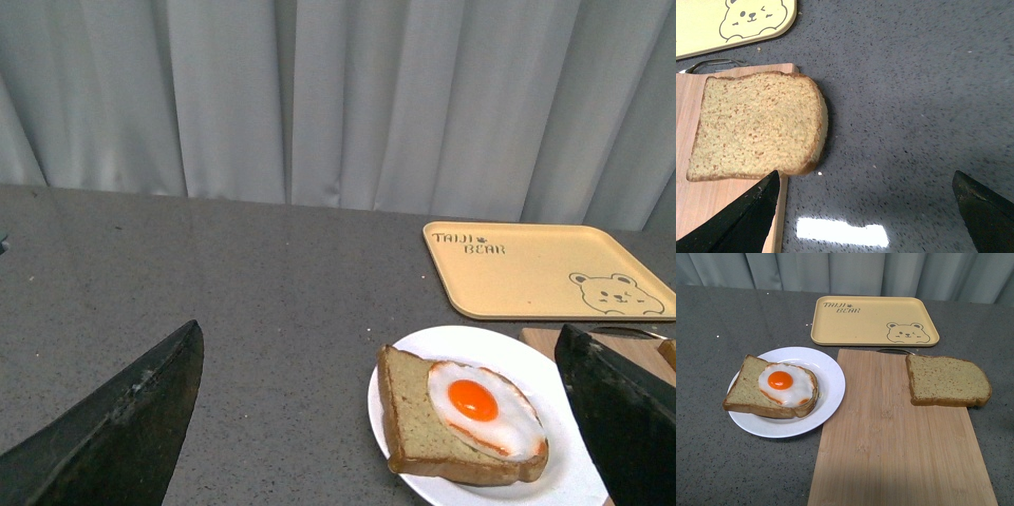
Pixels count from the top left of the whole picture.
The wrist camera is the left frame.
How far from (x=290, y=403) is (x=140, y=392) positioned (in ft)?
1.123

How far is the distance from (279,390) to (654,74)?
0.693 m

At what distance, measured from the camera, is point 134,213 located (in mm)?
708

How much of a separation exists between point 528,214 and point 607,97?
21.4 cm

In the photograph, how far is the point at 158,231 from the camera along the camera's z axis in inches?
25.92

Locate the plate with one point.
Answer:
(549, 379)

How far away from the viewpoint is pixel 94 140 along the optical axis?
28.30 inches

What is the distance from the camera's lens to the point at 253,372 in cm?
42.5

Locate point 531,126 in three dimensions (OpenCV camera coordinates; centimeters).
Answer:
(29.9, -20.5, 64.5)

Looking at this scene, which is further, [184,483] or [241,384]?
[241,384]

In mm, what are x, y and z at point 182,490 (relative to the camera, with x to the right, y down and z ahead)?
(-119, 179, 322)

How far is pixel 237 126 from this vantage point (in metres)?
0.674

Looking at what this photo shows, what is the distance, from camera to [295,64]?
23.90 inches

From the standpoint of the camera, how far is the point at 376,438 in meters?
0.339

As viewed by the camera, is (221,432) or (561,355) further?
(221,432)

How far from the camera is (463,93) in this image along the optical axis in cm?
62.8

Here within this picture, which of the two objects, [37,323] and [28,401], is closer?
[28,401]

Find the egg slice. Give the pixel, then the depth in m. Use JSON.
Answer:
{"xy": [466, 421], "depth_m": 0.346}

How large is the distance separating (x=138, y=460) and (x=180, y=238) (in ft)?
1.999
